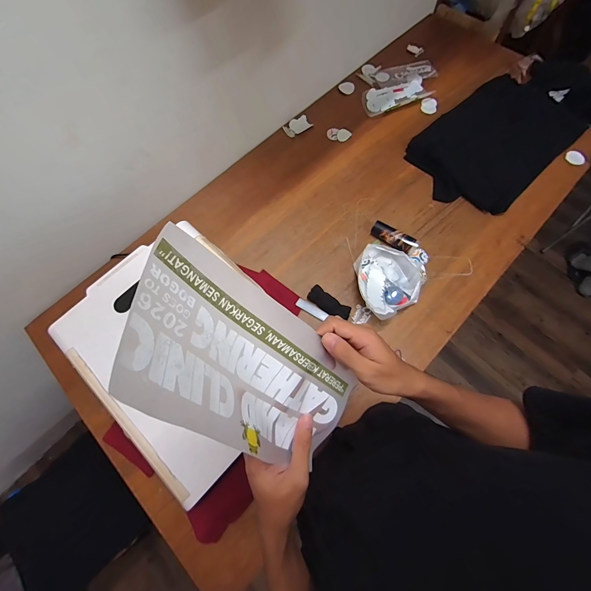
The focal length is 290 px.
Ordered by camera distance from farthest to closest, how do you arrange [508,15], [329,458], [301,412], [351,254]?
[508,15]
[351,254]
[329,458]
[301,412]

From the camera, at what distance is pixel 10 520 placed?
93.3 cm

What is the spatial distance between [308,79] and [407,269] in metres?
0.775

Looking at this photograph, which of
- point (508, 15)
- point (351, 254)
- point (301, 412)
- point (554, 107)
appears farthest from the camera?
point (508, 15)

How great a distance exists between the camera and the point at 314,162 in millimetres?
1020

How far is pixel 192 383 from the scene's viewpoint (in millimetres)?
203

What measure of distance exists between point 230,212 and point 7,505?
120.4cm

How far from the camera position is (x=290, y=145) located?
1.051 meters

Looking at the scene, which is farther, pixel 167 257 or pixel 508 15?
pixel 508 15

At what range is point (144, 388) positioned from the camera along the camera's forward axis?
16.2 cm

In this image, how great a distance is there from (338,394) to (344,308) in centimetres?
48.8

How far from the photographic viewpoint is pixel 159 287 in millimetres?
200

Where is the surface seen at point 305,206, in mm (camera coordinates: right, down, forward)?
(34, -296, 953)

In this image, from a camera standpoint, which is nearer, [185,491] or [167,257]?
[167,257]

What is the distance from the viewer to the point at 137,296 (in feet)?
0.588

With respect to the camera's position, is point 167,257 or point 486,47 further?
point 486,47

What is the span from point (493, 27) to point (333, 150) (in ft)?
2.946

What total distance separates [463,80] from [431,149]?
1.321ft

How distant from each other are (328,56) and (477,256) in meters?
0.867

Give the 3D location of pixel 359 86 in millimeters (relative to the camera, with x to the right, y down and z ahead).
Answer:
(252, -826, 1138)

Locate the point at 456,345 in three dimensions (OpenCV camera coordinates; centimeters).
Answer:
(88.1, 27.2, 157.6)

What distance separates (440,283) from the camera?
2.803ft

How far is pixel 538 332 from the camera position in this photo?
1.580 m
